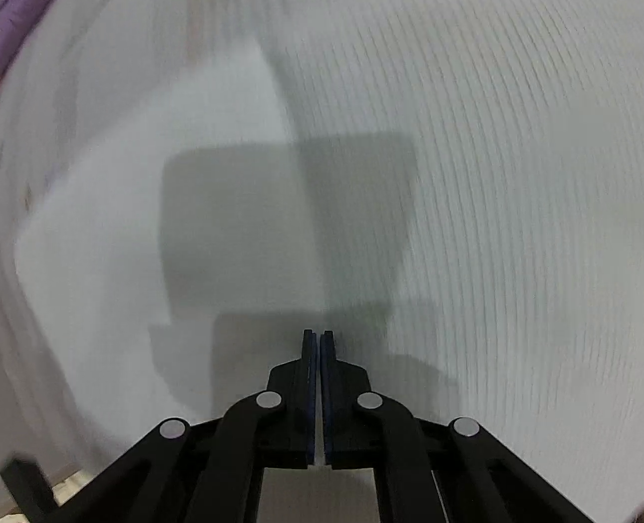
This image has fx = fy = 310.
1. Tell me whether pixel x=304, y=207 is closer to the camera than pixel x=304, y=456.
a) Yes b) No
b
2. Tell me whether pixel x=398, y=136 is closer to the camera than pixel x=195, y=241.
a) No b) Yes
b
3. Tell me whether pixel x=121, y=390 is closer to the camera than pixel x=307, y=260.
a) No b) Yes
a
